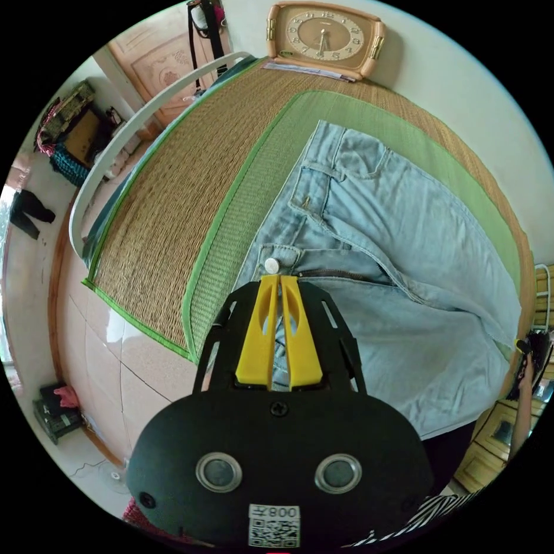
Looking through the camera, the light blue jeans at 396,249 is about 24.5 cm away.
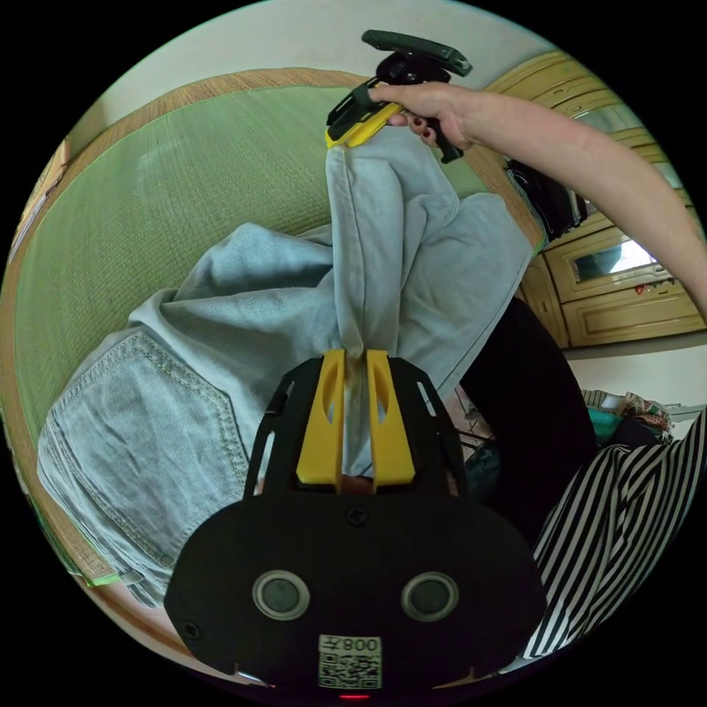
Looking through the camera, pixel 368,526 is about 4.5 cm away.
